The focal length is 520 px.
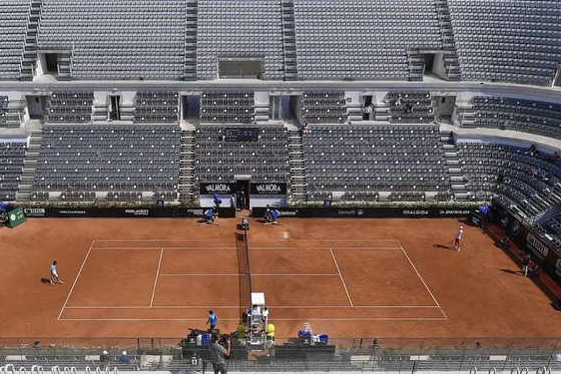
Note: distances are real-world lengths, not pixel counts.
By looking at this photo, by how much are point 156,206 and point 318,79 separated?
18.4m

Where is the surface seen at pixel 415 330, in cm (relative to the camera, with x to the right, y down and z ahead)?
(628, 681, 2479)

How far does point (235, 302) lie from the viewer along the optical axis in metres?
25.8

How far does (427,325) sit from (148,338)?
1338 centimetres

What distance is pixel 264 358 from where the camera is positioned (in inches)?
723

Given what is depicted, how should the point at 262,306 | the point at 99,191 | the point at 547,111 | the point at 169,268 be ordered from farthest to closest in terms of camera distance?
the point at 547,111
the point at 99,191
the point at 169,268
the point at 262,306

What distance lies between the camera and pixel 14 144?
1436 inches

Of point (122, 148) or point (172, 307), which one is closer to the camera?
point (172, 307)

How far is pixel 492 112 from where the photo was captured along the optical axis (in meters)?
43.0

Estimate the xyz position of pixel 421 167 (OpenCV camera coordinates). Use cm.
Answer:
(1011, -137, 3916)

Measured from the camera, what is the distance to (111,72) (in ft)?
140

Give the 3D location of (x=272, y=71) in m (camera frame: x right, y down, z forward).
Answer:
(-0.88, -9.69, 44.51)

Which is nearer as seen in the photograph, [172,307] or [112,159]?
[172,307]

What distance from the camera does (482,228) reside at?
35.7 meters

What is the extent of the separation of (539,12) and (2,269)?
4687 cm

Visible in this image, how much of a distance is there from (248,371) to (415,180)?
78.9ft

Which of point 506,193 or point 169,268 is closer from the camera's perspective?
point 169,268

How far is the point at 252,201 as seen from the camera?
118 ft

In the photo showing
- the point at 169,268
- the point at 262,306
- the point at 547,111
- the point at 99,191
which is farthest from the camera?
the point at 547,111

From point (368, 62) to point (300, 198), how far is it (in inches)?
626

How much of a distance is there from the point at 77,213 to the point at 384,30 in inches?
1221

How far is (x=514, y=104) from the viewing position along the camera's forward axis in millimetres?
42942

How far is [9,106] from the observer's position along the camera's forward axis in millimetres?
39200
